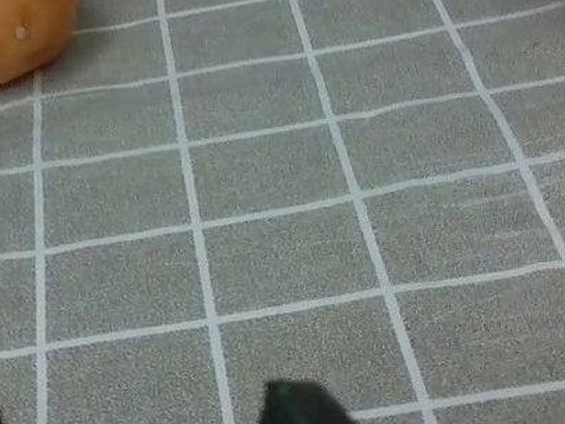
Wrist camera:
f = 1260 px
Of the spot at (34, 98) and the spot at (362, 294), the more remote from the camera is the spot at (34, 98).
Of the spot at (385, 346) and the spot at (232, 117), the more remote from the camera is the spot at (232, 117).
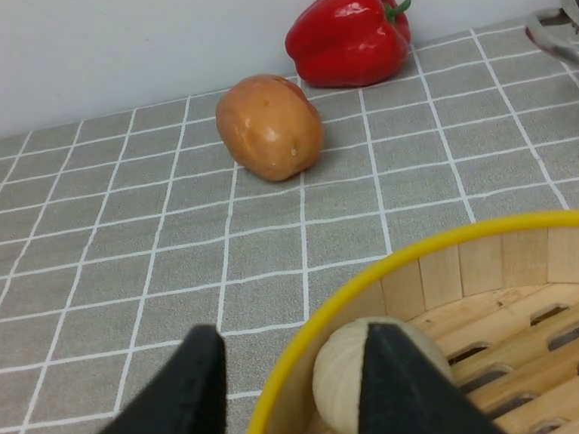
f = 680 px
Of the spot at (279, 38) and the spot at (441, 340), the more remote from the camera is the spot at (279, 38).
Of the spot at (343, 100) and the spot at (549, 316), the more remote from the camera is the spot at (343, 100).
